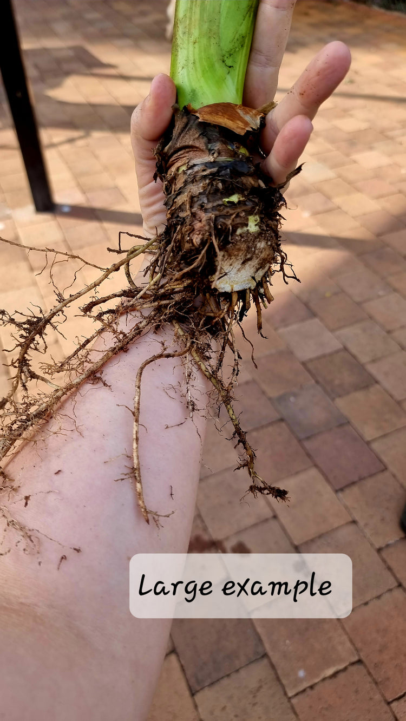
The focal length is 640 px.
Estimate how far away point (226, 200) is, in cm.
88.8
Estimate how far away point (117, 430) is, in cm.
88.0
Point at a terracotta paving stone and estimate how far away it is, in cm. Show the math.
Position in the image: (305, 649)
Edge pixels: (262, 641), (356, 658)
Size in pixels = sqrt((356 - 262)^2 + (658 - 641)^2) = 96 px
True size ≈ 17.0 cm
Distance = focal length * true size / size in pixels = 640 * 17.0 / 96 = 113.3 cm
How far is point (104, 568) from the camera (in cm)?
76.6
